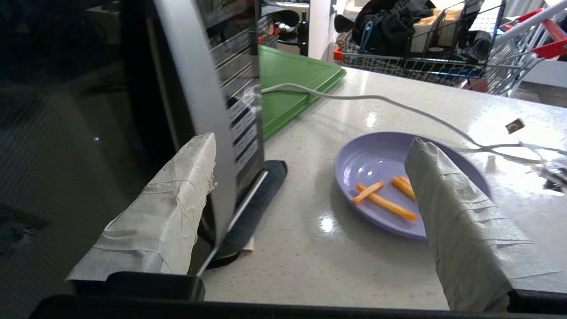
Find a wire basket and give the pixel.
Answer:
(425, 40)

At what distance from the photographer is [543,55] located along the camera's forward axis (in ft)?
2.509

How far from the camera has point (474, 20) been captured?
32.21 inches

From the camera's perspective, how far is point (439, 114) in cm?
51.3

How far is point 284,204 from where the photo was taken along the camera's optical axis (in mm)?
355

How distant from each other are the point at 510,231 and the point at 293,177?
316 millimetres

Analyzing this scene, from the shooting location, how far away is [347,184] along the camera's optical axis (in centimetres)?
36.9

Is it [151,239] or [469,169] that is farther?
[469,169]

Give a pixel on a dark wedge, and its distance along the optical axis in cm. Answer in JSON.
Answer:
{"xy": [254, 200], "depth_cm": 34.1}

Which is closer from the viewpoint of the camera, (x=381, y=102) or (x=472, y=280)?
(x=472, y=280)

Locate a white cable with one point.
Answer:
(376,97)

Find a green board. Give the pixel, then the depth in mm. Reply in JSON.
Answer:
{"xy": [298, 70], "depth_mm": 577}

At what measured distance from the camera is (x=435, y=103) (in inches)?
21.42

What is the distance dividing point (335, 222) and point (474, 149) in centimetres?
27.7

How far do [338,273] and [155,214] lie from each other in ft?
0.800

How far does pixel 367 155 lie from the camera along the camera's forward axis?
16.32 inches

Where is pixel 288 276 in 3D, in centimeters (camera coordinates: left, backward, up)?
(-0.3, -28.4, -11.5)

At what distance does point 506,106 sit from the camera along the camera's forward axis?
0.544 m

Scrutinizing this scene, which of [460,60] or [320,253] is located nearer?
[320,253]

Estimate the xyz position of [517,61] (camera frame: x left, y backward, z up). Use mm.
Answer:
(-678, -826, 290)

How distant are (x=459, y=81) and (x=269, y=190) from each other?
819mm
